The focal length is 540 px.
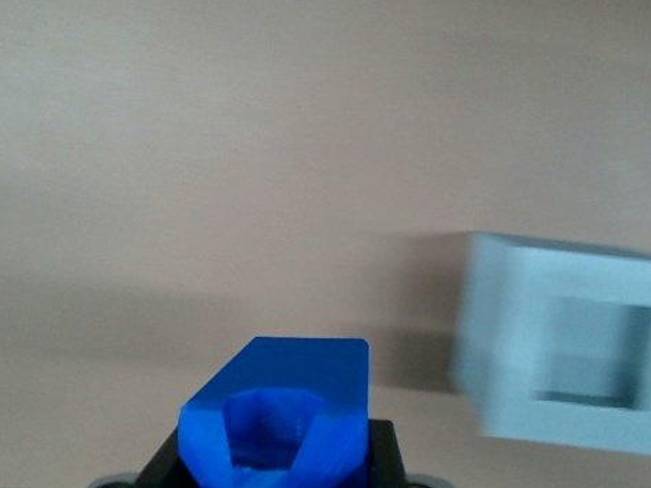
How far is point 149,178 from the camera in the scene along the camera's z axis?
12.32 inches

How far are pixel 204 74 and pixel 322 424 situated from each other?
238 mm

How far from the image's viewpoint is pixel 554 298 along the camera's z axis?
243 mm

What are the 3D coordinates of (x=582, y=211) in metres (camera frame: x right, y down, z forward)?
(0.150, -0.019, 0.311)

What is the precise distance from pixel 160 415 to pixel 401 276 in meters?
0.172

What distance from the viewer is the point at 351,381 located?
14.9cm

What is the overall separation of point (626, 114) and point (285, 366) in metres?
0.259

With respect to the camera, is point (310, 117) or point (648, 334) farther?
point (310, 117)

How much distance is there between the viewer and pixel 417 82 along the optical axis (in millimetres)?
304

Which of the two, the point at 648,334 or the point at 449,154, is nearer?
the point at 648,334

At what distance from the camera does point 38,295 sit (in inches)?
12.68

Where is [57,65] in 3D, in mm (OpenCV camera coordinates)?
(-154, -102, 306)

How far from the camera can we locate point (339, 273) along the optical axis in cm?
31.8

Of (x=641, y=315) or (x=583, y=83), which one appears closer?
(x=641, y=315)

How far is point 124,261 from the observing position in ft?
1.046

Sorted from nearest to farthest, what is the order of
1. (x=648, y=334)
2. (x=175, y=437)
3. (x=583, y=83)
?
(x=175, y=437)
(x=648, y=334)
(x=583, y=83)

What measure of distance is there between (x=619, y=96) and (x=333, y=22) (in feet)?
0.551

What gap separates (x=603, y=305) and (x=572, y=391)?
4.4 cm

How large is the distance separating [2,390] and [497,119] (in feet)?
1.123

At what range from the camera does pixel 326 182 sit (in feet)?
1.023

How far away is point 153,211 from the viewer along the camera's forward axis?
31.5 centimetres

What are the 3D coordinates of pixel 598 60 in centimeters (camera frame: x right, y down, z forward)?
(15.4, -10.4, 30.1)

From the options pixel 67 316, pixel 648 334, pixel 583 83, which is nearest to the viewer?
pixel 648 334
